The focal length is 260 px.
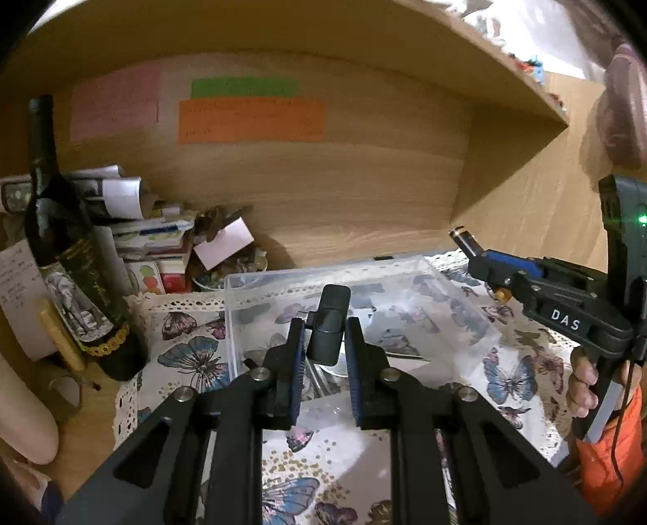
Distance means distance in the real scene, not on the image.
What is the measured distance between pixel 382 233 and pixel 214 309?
326 mm

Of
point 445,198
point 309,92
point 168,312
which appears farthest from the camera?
point 445,198

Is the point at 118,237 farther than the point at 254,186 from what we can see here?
No

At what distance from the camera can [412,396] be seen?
66mm

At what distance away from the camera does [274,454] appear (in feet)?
0.543

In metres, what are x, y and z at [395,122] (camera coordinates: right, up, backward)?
(0.117, 0.227, -0.356)

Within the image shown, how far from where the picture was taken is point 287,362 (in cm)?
8.8

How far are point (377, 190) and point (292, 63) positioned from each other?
25.0cm

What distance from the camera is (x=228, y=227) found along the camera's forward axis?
28.9cm

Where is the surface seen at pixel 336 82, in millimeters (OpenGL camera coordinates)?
(17, 254, -293)

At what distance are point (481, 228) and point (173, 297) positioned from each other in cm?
53.1

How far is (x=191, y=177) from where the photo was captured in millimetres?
298

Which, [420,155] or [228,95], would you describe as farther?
[420,155]

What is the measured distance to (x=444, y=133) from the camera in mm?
394

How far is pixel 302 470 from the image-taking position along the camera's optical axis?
0.512ft

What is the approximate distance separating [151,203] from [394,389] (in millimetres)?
326

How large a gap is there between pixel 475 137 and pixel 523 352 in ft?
1.336

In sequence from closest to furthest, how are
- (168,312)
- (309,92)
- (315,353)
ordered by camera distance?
(315,353), (168,312), (309,92)

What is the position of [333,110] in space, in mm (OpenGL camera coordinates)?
(14, 217, -318)

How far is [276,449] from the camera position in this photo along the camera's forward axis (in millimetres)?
170

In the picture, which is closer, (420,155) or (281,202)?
(281,202)

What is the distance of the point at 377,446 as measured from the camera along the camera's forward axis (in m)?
0.180
